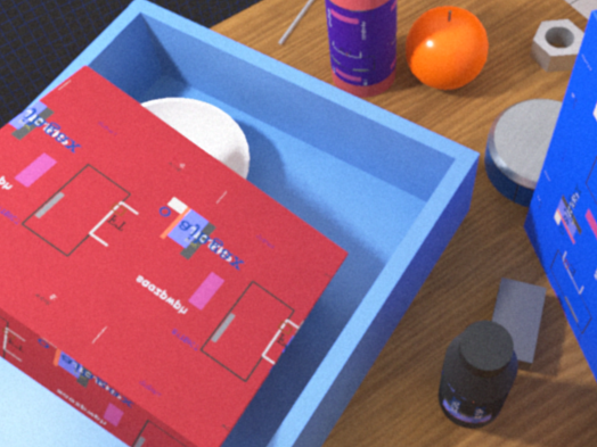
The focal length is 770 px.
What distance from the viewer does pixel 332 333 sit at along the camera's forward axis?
1.780ft

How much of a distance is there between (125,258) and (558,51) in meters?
0.39

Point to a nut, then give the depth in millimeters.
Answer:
(557, 35), 650 millimeters

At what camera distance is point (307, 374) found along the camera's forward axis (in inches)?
20.85

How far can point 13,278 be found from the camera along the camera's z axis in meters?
0.42

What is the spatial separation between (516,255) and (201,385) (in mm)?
260

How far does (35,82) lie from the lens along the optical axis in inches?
37.43

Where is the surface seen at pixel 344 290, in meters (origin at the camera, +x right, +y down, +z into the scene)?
(0.033, 0.049, 0.558)

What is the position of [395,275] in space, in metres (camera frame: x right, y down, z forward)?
(0.061, 0.033, 0.481)

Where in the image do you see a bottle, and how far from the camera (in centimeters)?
(477,374), 43.2 centimeters

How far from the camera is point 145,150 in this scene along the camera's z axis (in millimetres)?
497

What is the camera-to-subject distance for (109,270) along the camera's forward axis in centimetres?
44.6

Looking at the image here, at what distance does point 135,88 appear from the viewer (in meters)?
0.65

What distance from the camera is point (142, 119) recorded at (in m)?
0.51

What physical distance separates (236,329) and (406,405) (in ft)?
0.45

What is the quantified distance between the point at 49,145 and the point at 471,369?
28.1cm
